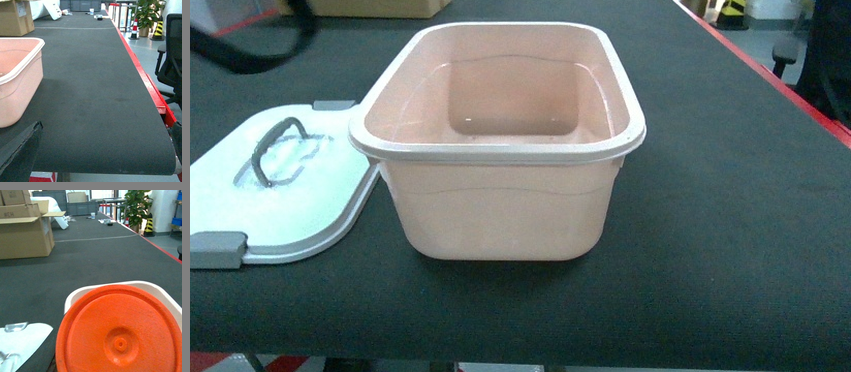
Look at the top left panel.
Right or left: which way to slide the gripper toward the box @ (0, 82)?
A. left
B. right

A.

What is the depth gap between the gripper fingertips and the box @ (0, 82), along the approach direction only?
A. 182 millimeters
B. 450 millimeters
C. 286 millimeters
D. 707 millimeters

A.

